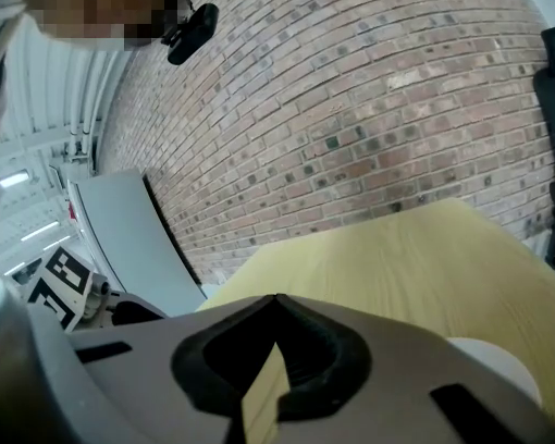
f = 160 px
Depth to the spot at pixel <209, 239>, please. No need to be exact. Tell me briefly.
Around 42 inches.

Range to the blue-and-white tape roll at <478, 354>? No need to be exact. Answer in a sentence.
I can't spot any blue-and-white tape roll.

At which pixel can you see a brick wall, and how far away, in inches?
<360, 105>, 18 inches

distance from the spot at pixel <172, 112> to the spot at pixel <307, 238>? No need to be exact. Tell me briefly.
About 42 inches, straight-line.

